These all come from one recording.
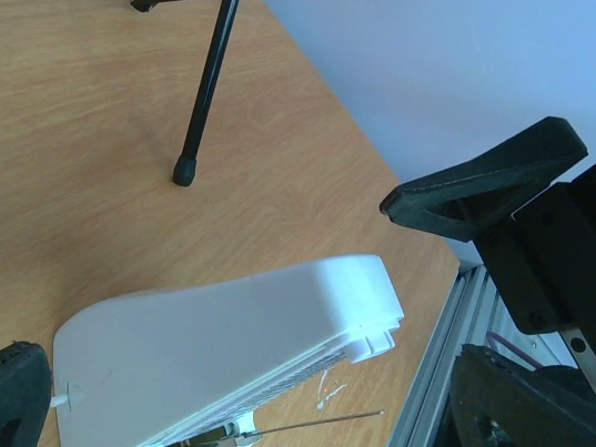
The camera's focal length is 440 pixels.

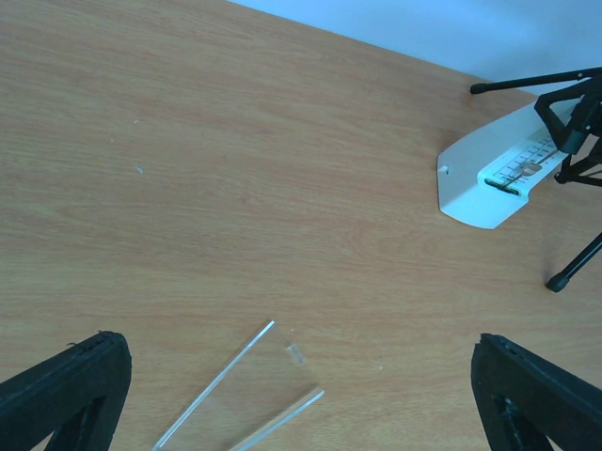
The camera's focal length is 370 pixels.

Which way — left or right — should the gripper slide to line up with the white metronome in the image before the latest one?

left

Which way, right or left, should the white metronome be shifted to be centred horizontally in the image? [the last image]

left

